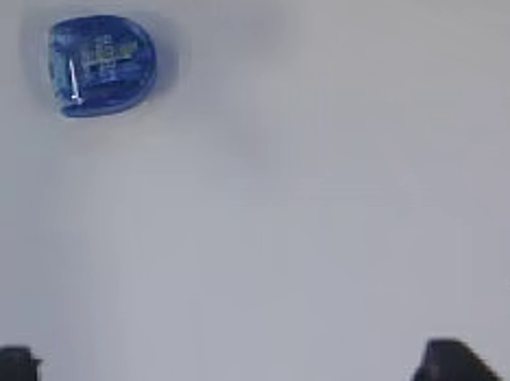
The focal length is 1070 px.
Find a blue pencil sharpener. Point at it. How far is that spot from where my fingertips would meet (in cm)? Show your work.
Where the fingertips would meet: at (220, 374), depth: about 12.1 cm
Blue pencil sharpener: at (103, 62), depth: about 40.0 cm
Forward = object depth - fingertip depth = 40.0 - 12.1 = 27.9 cm
Right of the fingertips: about -4.6 cm
Down from the fingertips: about -5.9 cm
Straight-line distance = sqrt(forward^2 + right^2 + down^2) = sqrt(27.9^2 + (-4.6)^2 + (-5.9)^2) = 28.9 cm
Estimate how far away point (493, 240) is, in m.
0.413
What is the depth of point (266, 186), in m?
0.413
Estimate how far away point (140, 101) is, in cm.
40.9
